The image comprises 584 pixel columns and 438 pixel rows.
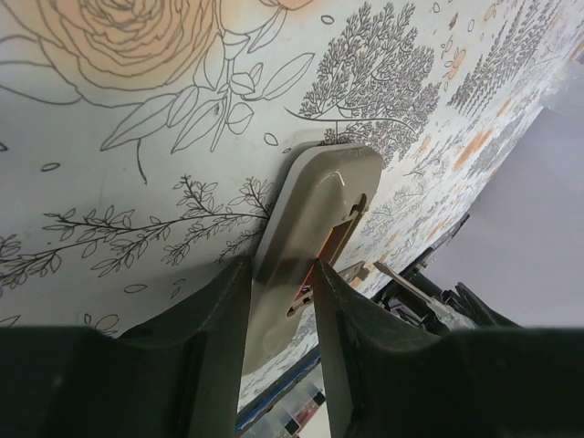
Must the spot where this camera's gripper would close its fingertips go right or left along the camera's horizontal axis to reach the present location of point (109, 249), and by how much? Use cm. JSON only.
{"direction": "left", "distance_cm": 4.4}

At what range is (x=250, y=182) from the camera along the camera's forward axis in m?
0.12

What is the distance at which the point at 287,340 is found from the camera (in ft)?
0.71

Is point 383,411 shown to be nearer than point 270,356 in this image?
Yes

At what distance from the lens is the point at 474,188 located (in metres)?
0.60

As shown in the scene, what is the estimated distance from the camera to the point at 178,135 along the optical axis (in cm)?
8.6

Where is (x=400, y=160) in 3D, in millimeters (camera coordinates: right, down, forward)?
(70, -38, 218)

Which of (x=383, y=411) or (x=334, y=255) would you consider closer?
(x=383, y=411)

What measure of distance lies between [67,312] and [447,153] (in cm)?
29.4

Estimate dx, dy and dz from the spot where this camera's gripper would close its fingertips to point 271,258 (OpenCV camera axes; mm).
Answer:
(-4, -4, -7)

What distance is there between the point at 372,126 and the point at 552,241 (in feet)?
2.37

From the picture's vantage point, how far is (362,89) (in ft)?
0.44

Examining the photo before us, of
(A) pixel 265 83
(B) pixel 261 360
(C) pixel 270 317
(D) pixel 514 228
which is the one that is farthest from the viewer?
(D) pixel 514 228

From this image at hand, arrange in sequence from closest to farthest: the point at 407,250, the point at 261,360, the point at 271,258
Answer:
the point at 271,258 → the point at 261,360 → the point at 407,250

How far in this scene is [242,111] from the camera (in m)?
0.10

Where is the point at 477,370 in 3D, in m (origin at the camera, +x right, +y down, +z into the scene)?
(0.017, 0.013, 0.031)

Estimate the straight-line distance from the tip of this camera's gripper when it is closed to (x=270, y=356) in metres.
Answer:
0.09

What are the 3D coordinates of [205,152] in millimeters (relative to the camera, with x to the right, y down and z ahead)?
(-21, -19, 96)

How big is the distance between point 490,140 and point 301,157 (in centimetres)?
38.2

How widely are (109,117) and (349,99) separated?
88 millimetres

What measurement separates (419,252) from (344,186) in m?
0.49

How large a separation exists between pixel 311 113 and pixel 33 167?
0.269 feet

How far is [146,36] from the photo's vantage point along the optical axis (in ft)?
0.22

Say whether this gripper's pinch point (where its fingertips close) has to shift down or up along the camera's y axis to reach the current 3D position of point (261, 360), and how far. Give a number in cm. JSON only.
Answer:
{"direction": "down", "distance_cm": 6.2}

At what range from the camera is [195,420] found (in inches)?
2.51

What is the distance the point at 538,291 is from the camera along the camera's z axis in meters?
0.74

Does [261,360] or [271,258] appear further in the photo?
[261,360]
